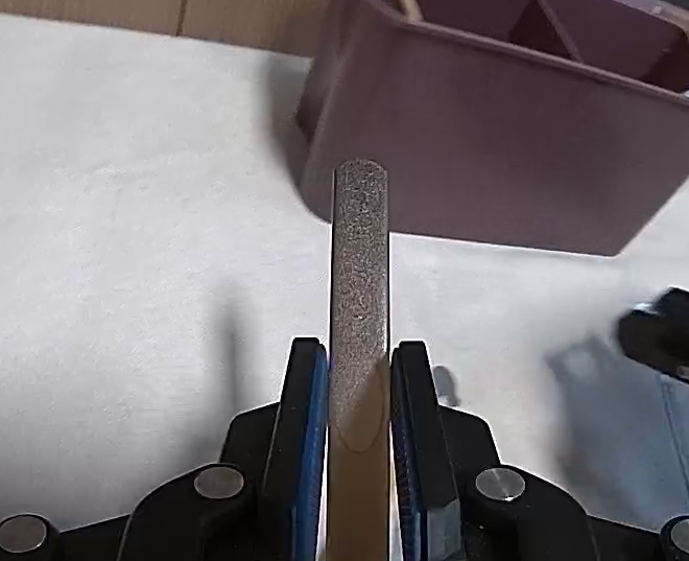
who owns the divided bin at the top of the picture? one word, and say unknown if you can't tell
unknown
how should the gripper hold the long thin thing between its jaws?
keep a steady, even grip on both sides so it doesn't twist or slip out.
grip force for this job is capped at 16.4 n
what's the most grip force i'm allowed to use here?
the grip force is capped at 16.4 n.
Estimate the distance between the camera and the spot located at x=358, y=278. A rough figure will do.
The depth is 12 centimeters.
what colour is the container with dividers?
dull purple or maroon
